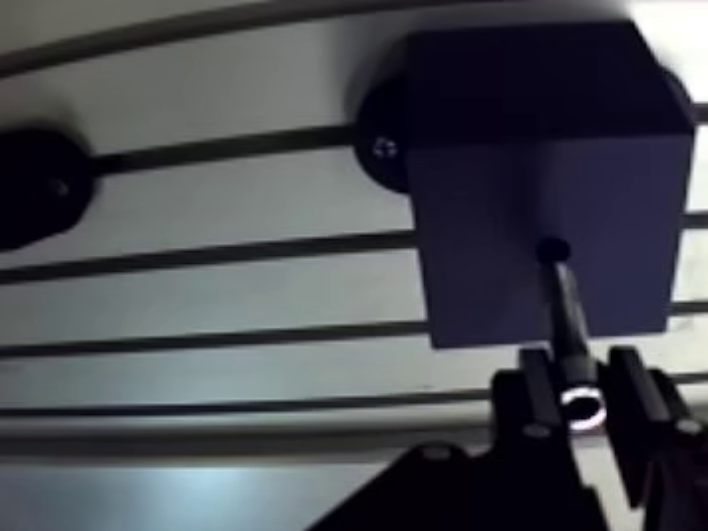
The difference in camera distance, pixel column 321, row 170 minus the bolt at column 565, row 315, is 10.0 centimetres.
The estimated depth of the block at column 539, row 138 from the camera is 18.5 centimetres.
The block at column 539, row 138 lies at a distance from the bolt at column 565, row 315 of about 4.5 centimetres.
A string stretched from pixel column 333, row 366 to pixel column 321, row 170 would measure 10.9 centimetres.
